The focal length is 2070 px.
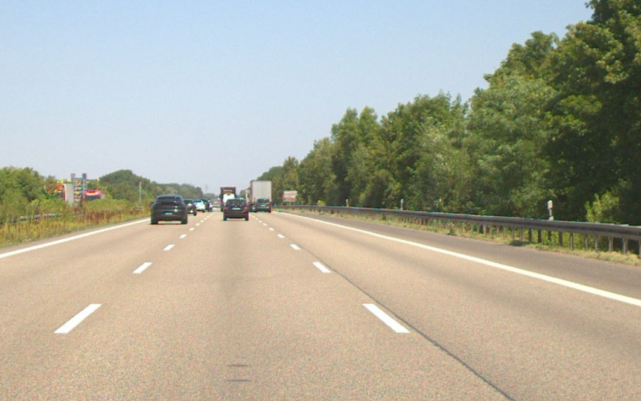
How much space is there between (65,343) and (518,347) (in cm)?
456

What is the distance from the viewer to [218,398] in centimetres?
1540

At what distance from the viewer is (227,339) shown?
21.3m

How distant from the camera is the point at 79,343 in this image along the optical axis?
21.0 meters

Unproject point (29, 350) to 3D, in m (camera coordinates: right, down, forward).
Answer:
(-2.82, 1.45, 20.04)

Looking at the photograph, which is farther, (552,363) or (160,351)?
(160,351)

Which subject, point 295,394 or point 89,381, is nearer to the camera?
point 295,394

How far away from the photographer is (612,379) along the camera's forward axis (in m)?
17.3

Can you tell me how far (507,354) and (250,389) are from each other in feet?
14.4

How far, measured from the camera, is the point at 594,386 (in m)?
16.6

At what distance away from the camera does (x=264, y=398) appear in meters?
15.5

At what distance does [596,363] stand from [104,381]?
466 cm

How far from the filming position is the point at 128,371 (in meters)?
17.6

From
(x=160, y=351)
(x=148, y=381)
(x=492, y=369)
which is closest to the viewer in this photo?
(x=148, y=381)

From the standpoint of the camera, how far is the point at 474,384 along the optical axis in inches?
655

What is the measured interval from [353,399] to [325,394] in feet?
1.20

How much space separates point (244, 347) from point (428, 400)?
5207 millimetres

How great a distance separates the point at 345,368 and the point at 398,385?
6.02 feet

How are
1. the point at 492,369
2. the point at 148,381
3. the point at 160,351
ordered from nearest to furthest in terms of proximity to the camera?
1. the point at 148,381
2. the point at 492,369
3. the point at 160,351

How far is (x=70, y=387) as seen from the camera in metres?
16.1

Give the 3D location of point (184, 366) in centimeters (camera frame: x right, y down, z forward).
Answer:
(-119, 145, 1818)

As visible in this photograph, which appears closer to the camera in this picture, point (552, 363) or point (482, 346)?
point (552, 363)

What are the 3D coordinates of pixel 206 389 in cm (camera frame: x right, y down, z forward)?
(-89, 146, 1607)
